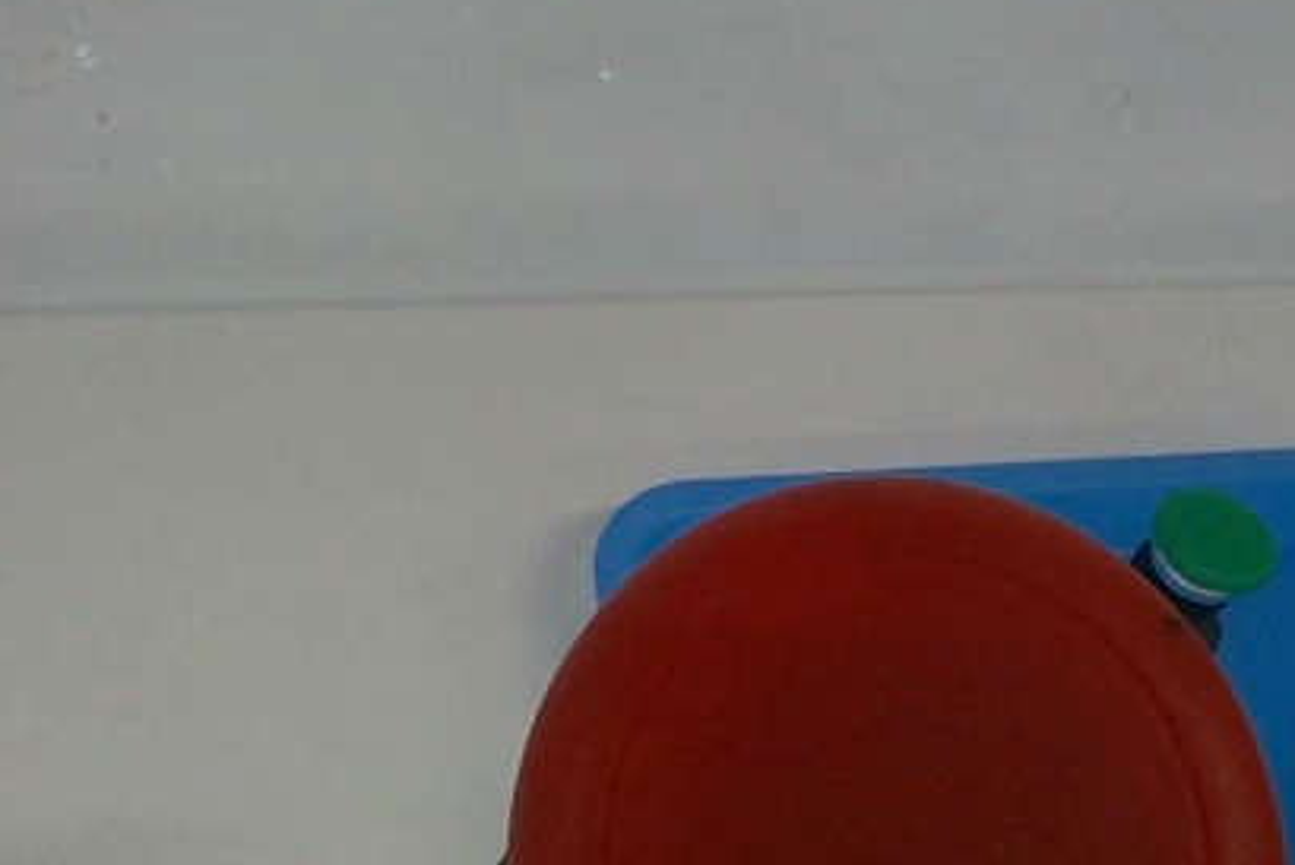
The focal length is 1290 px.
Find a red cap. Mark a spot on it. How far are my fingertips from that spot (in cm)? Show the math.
Where the fingertips would meet: at (845, 718), depth: about 10.0 cm
Red cap: at (900, 831), depth: about 6.5 cm
Forward = object depth - fingertip depth = 6.5 - 10.0 = -3.5 cm
Right of the fingertips: about 0.0 cm
Down from the fingertips: about -0.2 cm
Total distance = sqrt(forward^2 + right^2 + down^2) = sqrt((-3.5)^2 + 0.0^2 + (-0.2)^2) = 3.5 cm
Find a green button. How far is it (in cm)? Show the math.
Pixel: (1211, 530)
Edges: (1157, 522), (1274, 561)
Span in pixels = sqrt((1274 - 1157)^2 + (561 - 522)^2) = 123 px
Physical span: about 3.7 cm
Distance = focal length * physical span / span in pixels = 1290 * 3.7 / 123 = 38.8 cm
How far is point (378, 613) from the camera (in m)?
0.414
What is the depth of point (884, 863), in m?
0.065
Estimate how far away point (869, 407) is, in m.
0.517
